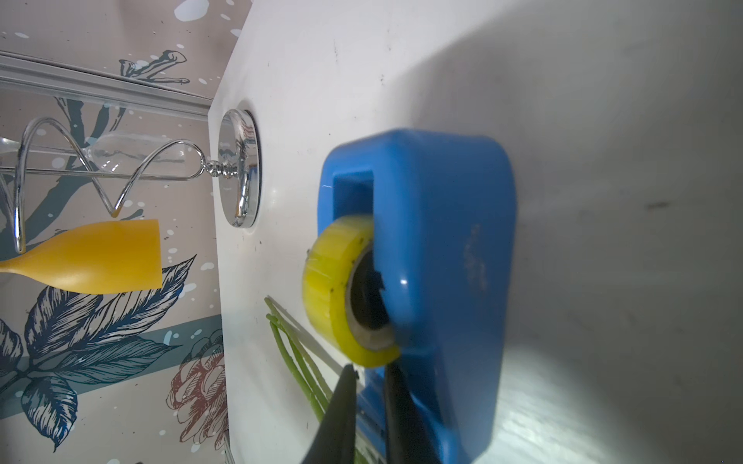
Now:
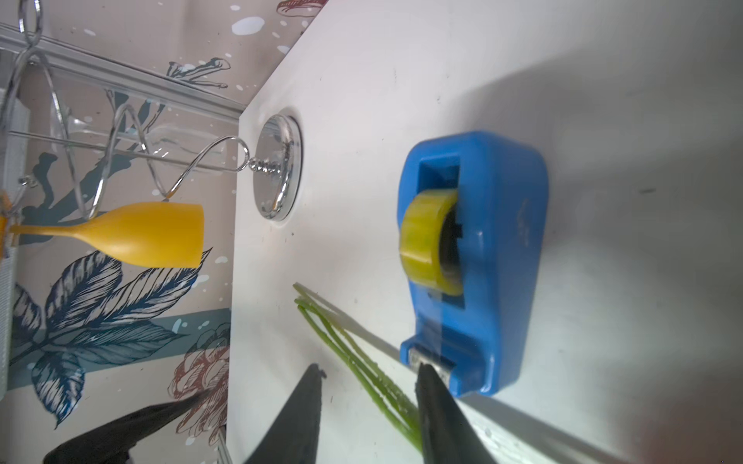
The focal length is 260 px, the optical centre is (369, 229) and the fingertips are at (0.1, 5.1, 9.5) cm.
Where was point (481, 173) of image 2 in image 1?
[401, 196]
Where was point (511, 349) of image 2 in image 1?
[472, 433]
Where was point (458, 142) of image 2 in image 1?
[372, 149]
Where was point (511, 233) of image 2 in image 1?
[453, 279]
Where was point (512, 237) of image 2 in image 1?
[457, 283]
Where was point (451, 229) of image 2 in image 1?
[370, 277]
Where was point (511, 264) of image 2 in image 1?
[460, 322]
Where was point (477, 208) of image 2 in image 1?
[397, 249]
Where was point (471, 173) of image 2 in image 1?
[386, 196]
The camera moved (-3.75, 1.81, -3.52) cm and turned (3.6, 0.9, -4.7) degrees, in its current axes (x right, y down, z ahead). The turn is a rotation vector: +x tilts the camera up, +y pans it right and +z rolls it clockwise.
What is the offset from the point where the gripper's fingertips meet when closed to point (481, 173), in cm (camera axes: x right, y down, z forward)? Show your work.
Same point in image 1: (401, 196)
Lens distortion: small
With the camera's turn undone = (401, 196) rotated by (-3.6, -0.9, 4.7) degrees = (399, 215)
Disparity in x = 399 - 481 = -82 px
Pixels from centre = 399 - 369 = 30 px
Depth = (focal length * move right - pixels from centre * move ahead) / disparity = (260 * (-3.75) - 30 * (-3.52)) / (-82) = (-975 - (-105.6)) / (-82) = -869.4 / (-82) = 10.6 cm
Right of the camera: about 4.6 cm
Down from the camera: about -2.1 cm
Offset = (right, down, depth) - fingertips = (4.6, -2.1, 10.6) - (0.1, 5.1, 9.5) = (4.5, -7.2, 1.1) cm
Between the fingers? no
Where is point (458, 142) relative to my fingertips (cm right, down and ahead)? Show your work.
Same point in image 1: (372, 149)
Lens distortion: small
With the camera's turn undone = (372, 149) rotated by (-3.6, -0.9, 4.7) degrees = (374, 167)
Disparity in x = 374 - 458 = -84 px
Pixels from centre = 374 - 369 = 5 px
Depth = (focal length * move right - pixels from centre * move ahead) / disparity = (260 * (-3.75) - 5 * (-3.52)) / (-84) = (-975 - (-17.6)) / (-84) = -957.4 / (-84) = 11.4 cm
Right of the camera: about 3.9 cm
Down from the camera: about -3.6 cm
Offset = (right, down, depth) - fingertips = (3.9, -3.6, 11.4) - (0.1, 5.1, 9.5) = (3.8, -8.7, 1.9) cm
Between the fingers? no
